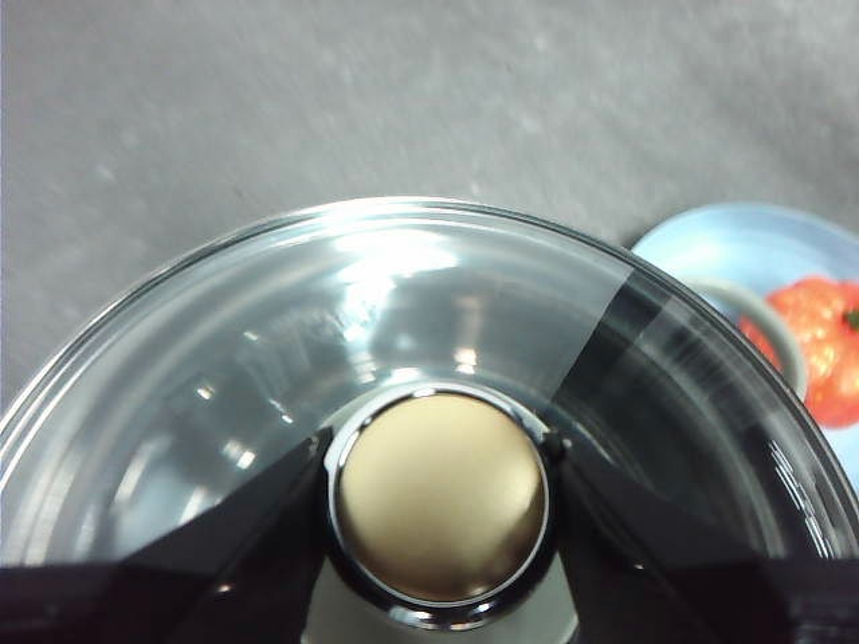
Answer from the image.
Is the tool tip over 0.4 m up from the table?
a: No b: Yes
a
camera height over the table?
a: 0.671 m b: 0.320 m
b
